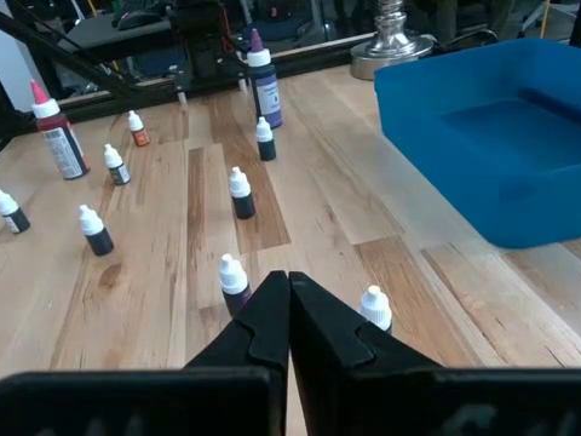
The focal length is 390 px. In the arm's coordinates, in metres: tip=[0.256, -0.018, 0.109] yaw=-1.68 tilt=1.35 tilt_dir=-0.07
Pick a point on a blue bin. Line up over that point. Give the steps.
Blue bin: pixel (508, 114)
Spot straight below the gripper: below the picture
Error right in the picture ≈ 0.256 m
Error up in the picture ≈ 0.339 m
Picture right, in the arm's axes = (cos(yaw), sin(yaw)) = (cos(-1.68), sin(-1.68)) = (-0.109, -0.994)
Picture up, in the arm's axes = (-sin(yaw), cos(yaw)) = (0.994, -0.109)
Move = error right × picture right + error up × picture up = 0.256 × (-0.109, -0.994) + 0.339 × (0.994, -0.109) = (0.309, -0.291) m
Target = tip + move = (0.256, -0.018) + (0.309, -0.291) = (0.565, -0.309) m
Length of the move = √(0.309² + (-0.291)²) = 0.424 m
Already lined up (within 0.02 m)? 0.424 ≥ 0.02, so no
